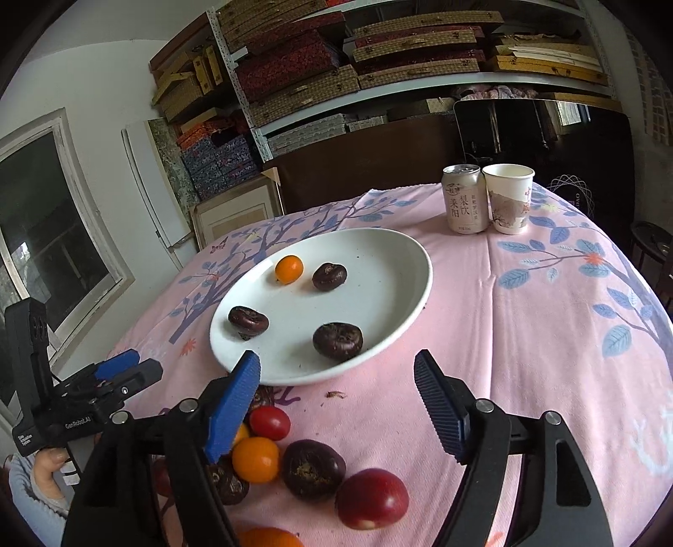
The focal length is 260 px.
Estimate the camera-relative 3D coordinates of the paper cup. Units: mm. Axes: x right, y down, z forward.
=> (212, -110, 256)
